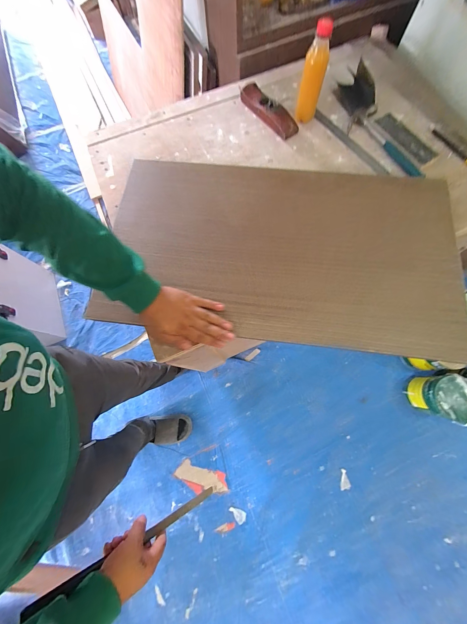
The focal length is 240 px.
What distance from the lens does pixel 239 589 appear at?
0.967 metres

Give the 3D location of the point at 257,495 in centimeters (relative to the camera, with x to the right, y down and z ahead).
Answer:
(10.3, 79.1, 105.5)

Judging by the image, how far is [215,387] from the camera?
3.860 feet

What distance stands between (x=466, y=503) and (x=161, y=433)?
1348mm

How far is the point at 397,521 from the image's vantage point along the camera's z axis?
1013 millimetres

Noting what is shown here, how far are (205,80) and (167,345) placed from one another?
100.4 cm

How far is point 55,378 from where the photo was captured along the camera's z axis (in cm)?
34.1

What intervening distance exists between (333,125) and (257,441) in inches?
46.92

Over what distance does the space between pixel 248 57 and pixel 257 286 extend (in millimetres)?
758

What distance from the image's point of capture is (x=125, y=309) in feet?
1.594

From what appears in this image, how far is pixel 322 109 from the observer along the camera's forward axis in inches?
24.38

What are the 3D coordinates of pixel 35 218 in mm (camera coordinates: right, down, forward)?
(-257, -122, 307)

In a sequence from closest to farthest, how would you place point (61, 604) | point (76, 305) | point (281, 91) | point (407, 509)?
point (61, 604)
point (281, 91)
point (407, 509)
point (76, 305)

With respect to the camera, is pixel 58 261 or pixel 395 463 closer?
pixel 58 261

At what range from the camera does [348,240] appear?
505 mm

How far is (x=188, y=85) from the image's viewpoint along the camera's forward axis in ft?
2.952

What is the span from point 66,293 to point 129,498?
1.064 metres

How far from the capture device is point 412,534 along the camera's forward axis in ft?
3.314

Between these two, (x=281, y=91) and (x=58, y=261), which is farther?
(x=281, y=91)

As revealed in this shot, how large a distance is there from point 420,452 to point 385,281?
1.055 metres

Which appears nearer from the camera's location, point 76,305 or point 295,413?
point 295,413

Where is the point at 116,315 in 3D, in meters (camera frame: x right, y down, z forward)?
(-0.236, 0.005, 0.481)

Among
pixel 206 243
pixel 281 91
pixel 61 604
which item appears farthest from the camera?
pixel 281 91
